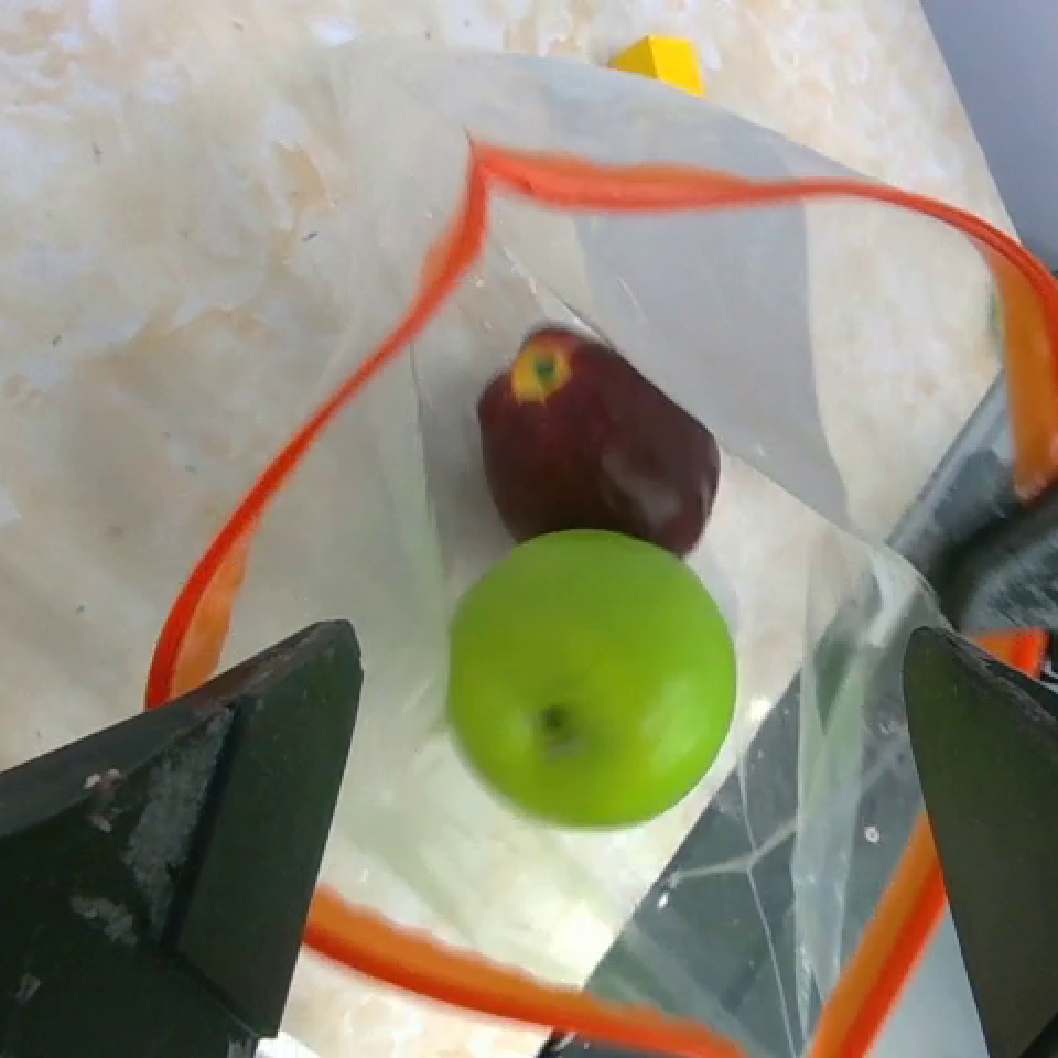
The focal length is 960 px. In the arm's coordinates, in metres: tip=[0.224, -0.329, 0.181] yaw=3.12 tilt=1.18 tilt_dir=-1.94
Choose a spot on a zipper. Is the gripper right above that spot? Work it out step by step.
Zipper: at (265, 488)
Where the gripper would land: (256, 676)
Error right in the picture: about -0.002 m
Error up in the picture: about 0.055 m
Picture right, in the arm's axes = (cos(yaw), sin(yaw)) = (cos(3.12), sin(3.12)) = (-1.000, 0.022)
Picture up, in the arm's axes = (-sin(yaw), cos(yaw)) = (-0.022, -1.000)
Move = error right * picture right + error up * picture up = -0.002 * (-1.000, 0.022) + 0.055 * (-0.022, -1.000) = (0.001, -0.055) m
Target = tip + move = (0.224, -0.329) + (0.001, -0.055) = (0.225, -0.384) m
Length of the move = sqrt(0.001^2 + (-0.055)^2) = 0.055 m
Lined up (within 0.02 m)? 0.055 >= 0.02, so no
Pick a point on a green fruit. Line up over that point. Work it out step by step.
Green fruit: at (594, 677)
Where the gripper would land: (256, 676)
Error right in the picture: about 0.050 m
Error up in the picture: about -0.001 m
Picture right, in the arm's axes = (cos(yaw), sin(yaw)) = (cos(3.12), sin(3.12)) = (-1.000, 0.022)
Picture up, in the arm's axes = (-sin(yaw), cos(yaw)) = (-0.022, -1.000)
Move = error right * picture right + error up * picture up = 0.050 * (-1.000, 0.022) + (-0.001) * (-0.022, -1.000) = (-0.050, 0.002) m
Target = tip + move = (0.224, -0.329) + (-0.050, 0.002) = (0.174, -0.327) m
Length of the move = sqrt((-0.050)^2 + 0.002^2) = 0.050 m
Lined up before the move (within 0.02 m)? 0.050 >= 0.02, so no
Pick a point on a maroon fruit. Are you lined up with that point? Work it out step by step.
Maroon fruit: at (594, 437)
Where the gripper would land: (256, 676)
Error right in the picture: about 0.070 m
Error up in the picture: about 0.070 m
Picture right, in the arm's axes = (cos(yaw), sin(yaw)) = (cos(3.12), sin(3.12)) = (-1.000, 0.022)
Picture up, in the arm's axes = (-sin(yaw), cos(yaw)) = (-0.022, -1.000)
Move = error right * picture right + error up * picture up = 0.070 * (-1.000, 0.022) + 0.070 * (-0.022, -1.000) = (-0.072, -0.068) m
Target = tip + move = (0.224, -0.329) + (-0.072, -0.068) = (0.152, -0.397) m
Length of the move = sqrt((-0.072)^2 + (-0.068)^2) = 0.099 m
Lined up (within 0.02 m)? 0.099 >= 0.02, so no
